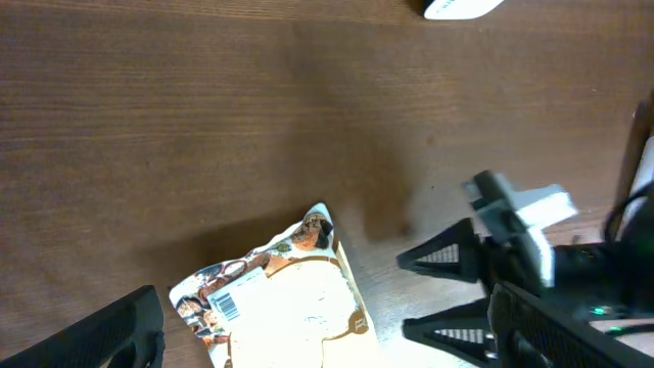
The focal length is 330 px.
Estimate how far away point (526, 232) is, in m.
0.220
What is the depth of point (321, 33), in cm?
32.4
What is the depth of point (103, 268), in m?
0.265
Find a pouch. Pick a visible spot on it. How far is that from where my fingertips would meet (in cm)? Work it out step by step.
Where the fingertips would meet: at (325, 301), depth ≈ 9.5 cm
Pouch: at (276, 306), depth ≈ 29.1 cm
Ahead = object depth - fingertip depth = 29.1 - 9.5 = 19.6 cm
Right of the fingertips ≈ -4.5 cm
Down from the fingertips ≈ 7.3 cm
Total distance = √(ahead² + right² + down²) = √(19.6² + (-4.5)² + 7.3²) = 21.4 cm
